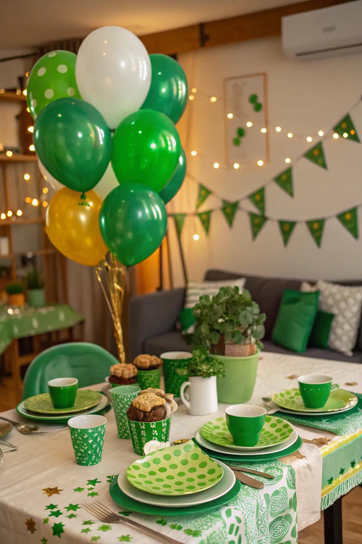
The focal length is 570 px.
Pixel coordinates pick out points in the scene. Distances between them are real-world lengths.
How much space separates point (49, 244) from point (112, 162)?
3.58 metres

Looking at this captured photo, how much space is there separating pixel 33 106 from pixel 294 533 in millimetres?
1504

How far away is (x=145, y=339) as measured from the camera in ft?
12.5

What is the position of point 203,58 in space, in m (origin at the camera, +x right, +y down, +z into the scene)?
(0.17, -1.66, 4.43)

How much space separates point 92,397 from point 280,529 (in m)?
0.66

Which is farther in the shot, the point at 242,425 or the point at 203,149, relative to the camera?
the point at 203,149

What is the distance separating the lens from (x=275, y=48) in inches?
158

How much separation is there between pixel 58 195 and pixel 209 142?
9.11ft

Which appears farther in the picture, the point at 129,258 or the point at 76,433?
the point at 129,258

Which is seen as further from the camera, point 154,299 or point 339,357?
point 154,299

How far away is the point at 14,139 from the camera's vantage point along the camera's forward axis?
195 inches

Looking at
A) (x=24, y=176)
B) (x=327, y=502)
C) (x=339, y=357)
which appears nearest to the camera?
(x=327, y=502)

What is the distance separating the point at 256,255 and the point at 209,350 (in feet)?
9.26

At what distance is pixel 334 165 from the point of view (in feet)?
12.5

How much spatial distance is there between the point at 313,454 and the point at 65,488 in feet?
1.60

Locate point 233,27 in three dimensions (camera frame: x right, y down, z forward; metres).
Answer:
(0.38, -1.76, 4.11)

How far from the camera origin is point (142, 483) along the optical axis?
0.97m

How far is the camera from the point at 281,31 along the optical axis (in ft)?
12.5

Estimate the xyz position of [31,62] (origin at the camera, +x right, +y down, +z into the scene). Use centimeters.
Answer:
(-132, -185, 503)

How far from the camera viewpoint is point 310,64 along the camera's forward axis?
3.86 meters

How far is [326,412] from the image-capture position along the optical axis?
1329 mm

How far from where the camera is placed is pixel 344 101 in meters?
3.73

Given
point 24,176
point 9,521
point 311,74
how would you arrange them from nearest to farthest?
1. point 9,521
2. point 311,74
3. point 24,176
